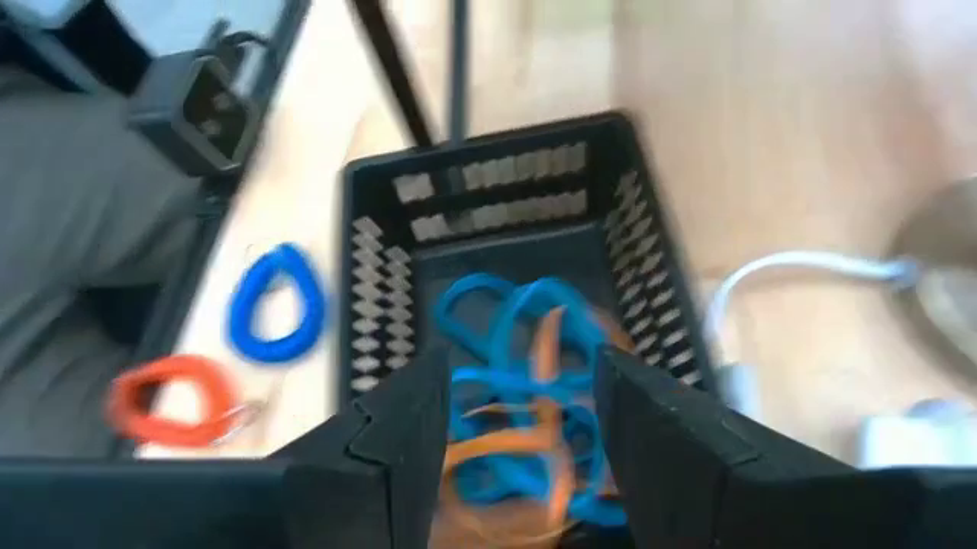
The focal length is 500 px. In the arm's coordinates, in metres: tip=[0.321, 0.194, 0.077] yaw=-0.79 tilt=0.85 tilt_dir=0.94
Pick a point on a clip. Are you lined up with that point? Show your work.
Clip: at (538, 354)
Going straight down, the gripper lands at: (548, 419)
Offset right in the image ≈ -0.003 m
Offset up in the image ≈ 0.023 m
Image right, in the arm's axes = (cos(yaw), sin(yaw)) = (cos(-0.79), sin(-0.79)) = (0.704, -0.710)
Image up, in the arm's axes = (-sin(yaw), cos(yaw)) = (0.710, 0.704)
Move = offset right × image right + offset up × image up = -0.003 × (0.704, -0.710) + 0.023 × (0.710, 0.704) = (0.014, 0.018) m
New position = tip + move = (0.321, 0.194) + (0.014, 0.018) = (0.335, 0.212) m
Distance to move = √(0.014² + 0.018²) = 0.023 m
Lined up (within 0.02 m)? 0.023 ≥ 0.02, so no
